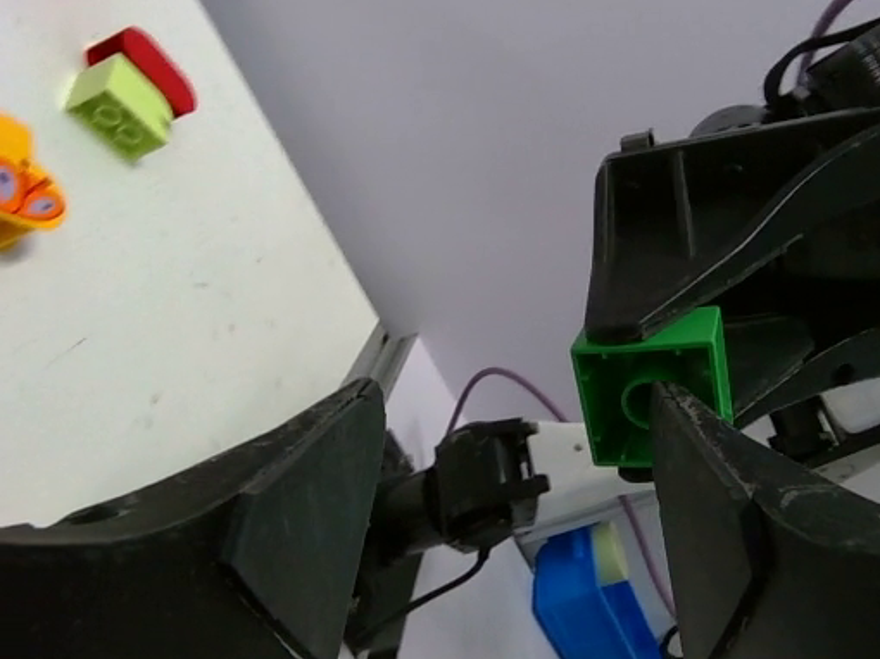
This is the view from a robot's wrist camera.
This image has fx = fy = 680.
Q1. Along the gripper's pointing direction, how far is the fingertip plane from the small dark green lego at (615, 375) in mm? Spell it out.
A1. Seven millimetres

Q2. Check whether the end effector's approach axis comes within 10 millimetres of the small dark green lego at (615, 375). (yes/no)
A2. No

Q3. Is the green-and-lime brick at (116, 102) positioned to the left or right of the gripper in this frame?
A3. Left

